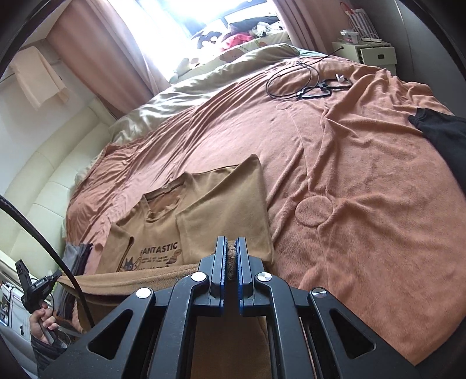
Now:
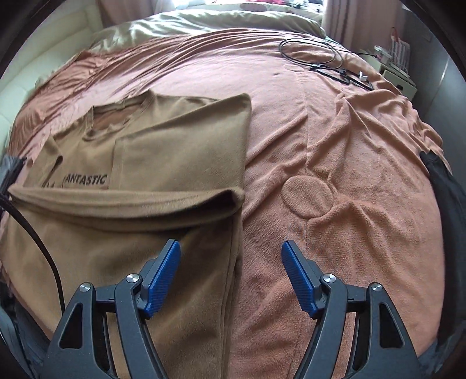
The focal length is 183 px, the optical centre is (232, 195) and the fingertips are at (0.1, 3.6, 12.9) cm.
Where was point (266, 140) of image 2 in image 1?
[277, 183]
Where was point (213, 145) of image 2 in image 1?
[243, 201]
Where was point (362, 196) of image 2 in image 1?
[357, 191]
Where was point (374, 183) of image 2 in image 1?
[366, 175]
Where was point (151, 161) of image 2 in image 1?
[206, 224]
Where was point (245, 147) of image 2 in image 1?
[264, 195]
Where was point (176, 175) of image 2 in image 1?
[225, 228]
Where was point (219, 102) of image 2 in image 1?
[238, 167]
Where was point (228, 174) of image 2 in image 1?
[257, 216]
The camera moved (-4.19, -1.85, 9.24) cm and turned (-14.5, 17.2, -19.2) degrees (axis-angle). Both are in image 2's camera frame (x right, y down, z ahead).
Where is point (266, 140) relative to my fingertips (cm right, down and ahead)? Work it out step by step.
Match in image 1: (277, 183)
Lens distortion: small
Corrected for the turn = (277, 183) rotated by (14.5, -17.2, 19.2) degrees = (232, 143)
Disparity in x = 232 - 266 = -34 px
Pixels from centre = 232 - 232 = 0 px
Depth = (focal length · move right - pixels from centre · move ahead) / disparity = (183 · (-4.19) - 0 · 9.24) / (-34) = (-766.77 - 0) / (-34) = -766.77 / (-34) = 22.6 cm
Right of the camera ≈ 4.5 cm
Down from the camera ≈ -7.1 cm
From the fingertips = (right, down, depth) - fingertips = (4.5, -7.1, 22.6) - (0.1, 3.6, 12.9) = (4.4, -10.7, 9.7) cm
Between the fingers? no
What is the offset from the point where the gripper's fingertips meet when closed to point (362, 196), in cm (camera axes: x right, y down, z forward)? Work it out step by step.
Match in image 1: (357, 191)
Lens distortion: large, but it has little effect on this depth
Corrected for the turn = (357, 191) rotated by (14.5, -17.2, 19.2) degrees = (292, 176)
Disparity in x = 292 - 362 = -70 px
Pixels from centre = 292 - 232 = 60 px
Depth = (focal length · move right - pixels from centre · move ahead) / disparity = (183 · (-4.19) - 60 · 9.24) / (-70) = (-766.77 - 554.4) / (-70) = -1321.17 / (-70) = 18.9 cm
Right of the camera ≈ 16.6 cm
Down from the camera ≈ 0.1 cm
From the fingertips = (right, down, depth) - fingertips = (16.6, 0.1, 18.9) - (0.1, 3.6, 12.9) = (16.5, -3.5, 6.0) cm
Between the fingers? no
